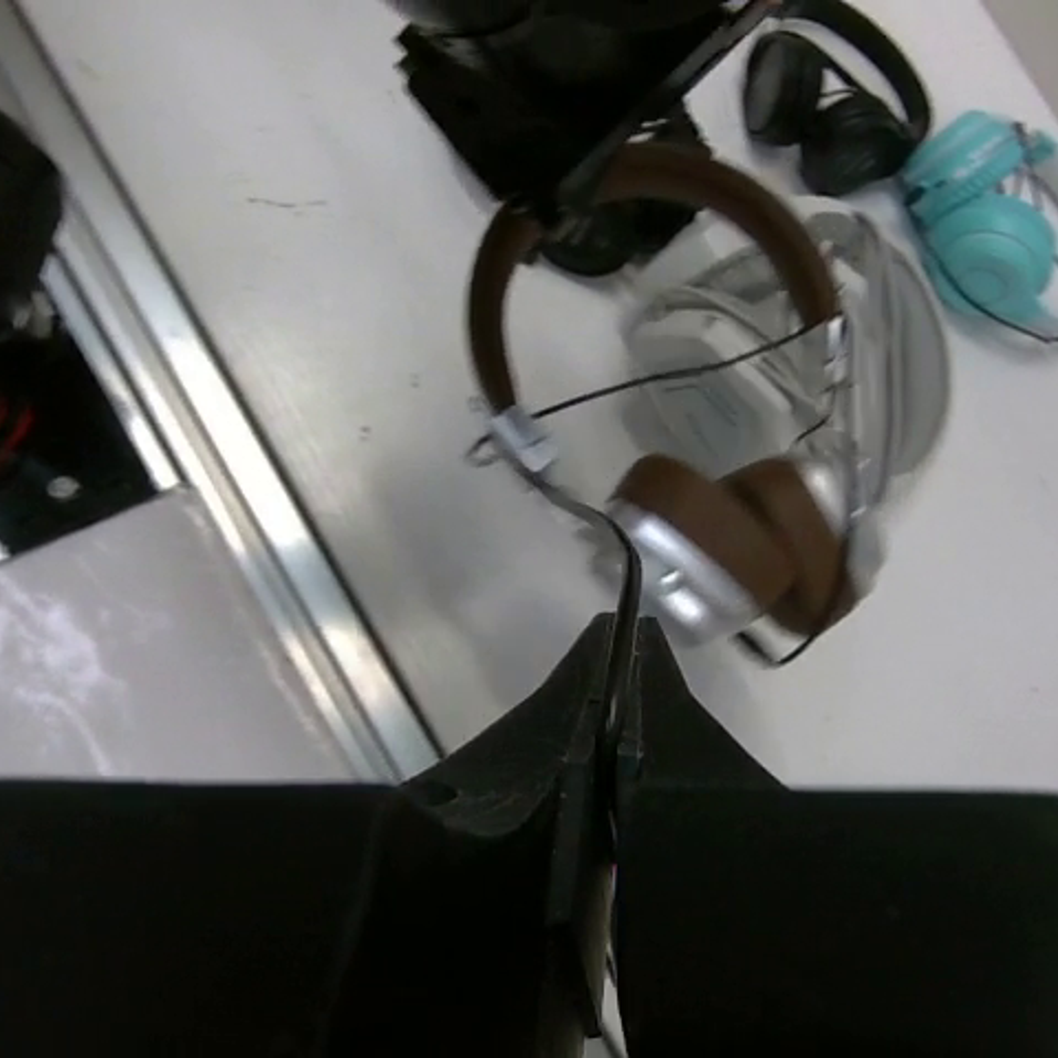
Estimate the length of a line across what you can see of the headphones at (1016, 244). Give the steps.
Real span ≈ 16.9 cm
Edge pixels: (972, 111), (1048, 339)
Span in the image = sqrt((1048 - 972)^2 + (339 - 111)^2) = 240 px
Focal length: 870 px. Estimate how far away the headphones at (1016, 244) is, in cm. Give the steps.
Depth = focal length * real span / span in the image = 870 * 16.9 / 240 = 61.3 cm
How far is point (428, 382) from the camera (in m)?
0.483
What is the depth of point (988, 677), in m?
0.564
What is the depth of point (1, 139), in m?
0.309
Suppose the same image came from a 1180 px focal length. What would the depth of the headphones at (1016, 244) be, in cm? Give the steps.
Depth = focal length * real span / span in the image = 1180 * 16.9 / 240 = 83.1 cm
